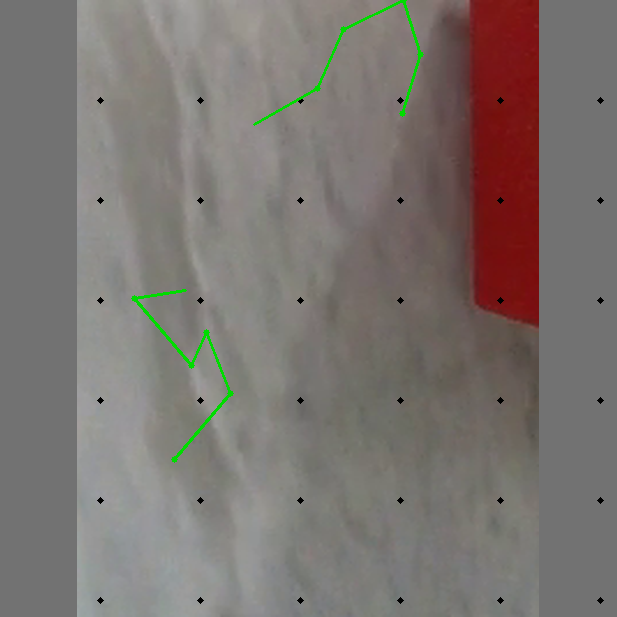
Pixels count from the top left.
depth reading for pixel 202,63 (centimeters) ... 7
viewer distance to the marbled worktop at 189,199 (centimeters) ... 7
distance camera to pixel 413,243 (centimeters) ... 8
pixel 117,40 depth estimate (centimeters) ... 7
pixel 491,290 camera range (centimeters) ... 8
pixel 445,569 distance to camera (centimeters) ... 9
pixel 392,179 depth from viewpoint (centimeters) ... 8
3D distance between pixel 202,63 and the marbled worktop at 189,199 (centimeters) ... 1
